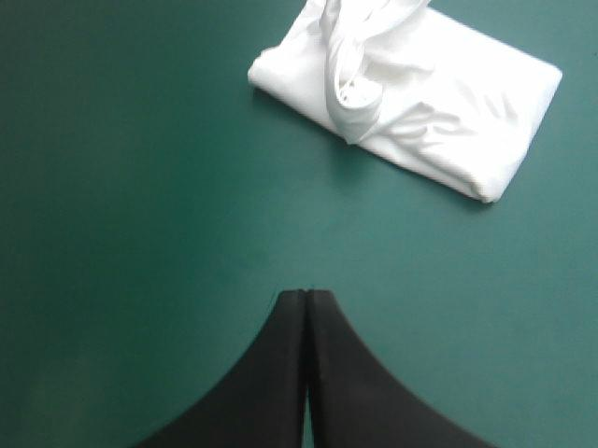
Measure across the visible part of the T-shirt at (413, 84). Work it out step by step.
True span ≈ 27.0 cm
Edge pixels: (293, 21), (529, 145)
Apparent span = √((529 − 293)² + (145 − 21)²) = 267 px
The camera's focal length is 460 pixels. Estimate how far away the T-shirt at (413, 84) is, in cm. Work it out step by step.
Distance = focal length × true span ÷ apparent span = 460 × 27.0 ÷ 267 = 46.5 cm
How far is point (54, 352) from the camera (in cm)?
40.4
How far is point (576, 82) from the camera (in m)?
0.467
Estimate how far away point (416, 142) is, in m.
0.428
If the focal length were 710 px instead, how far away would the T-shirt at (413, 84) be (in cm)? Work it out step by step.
Distance = focal length × true span ÷ apparent span = 710 × 27.0 ÷ 267 = 71.8 cm
